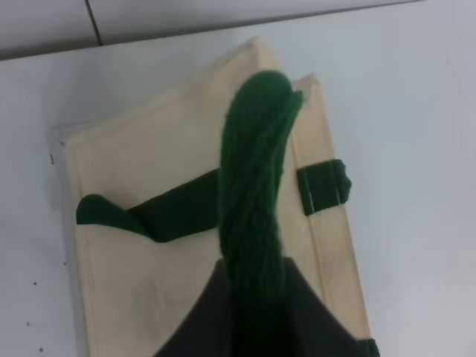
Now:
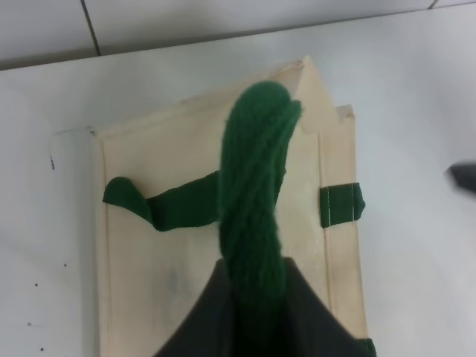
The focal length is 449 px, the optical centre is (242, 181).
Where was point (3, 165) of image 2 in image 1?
[0, 160]
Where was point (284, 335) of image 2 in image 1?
on the gripper
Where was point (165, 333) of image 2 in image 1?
[165, 337]
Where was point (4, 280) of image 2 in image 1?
out of view
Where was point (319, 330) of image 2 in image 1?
on the gripper
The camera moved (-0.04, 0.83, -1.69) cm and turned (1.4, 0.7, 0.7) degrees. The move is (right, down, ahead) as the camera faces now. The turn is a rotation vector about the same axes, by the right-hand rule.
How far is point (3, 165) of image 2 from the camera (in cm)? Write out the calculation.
Match in image 1: (0, 160)
Lens distortion: small
Without the rotation = (0, 160) rotated by (-1.4, -0.7, -0.7) degrees = (-7, 174)
Parallax in x = -7 - 3 = -10 px
Pixels from centre = -7 - 242 = -249 px
Depth = (focal length * move right - pixels from centre * move ahead) / parallax = (449 * (-0.04) - (-249) * (-1.69)) / (-10) = (-17.96 - 420.81) / (-10) = -438.77 / (-10) = 43.9 cm
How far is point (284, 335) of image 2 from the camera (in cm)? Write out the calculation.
Match in image 1: it moves with the camera, so can't triangulate
Depth by eye ≈ 9.4 cm
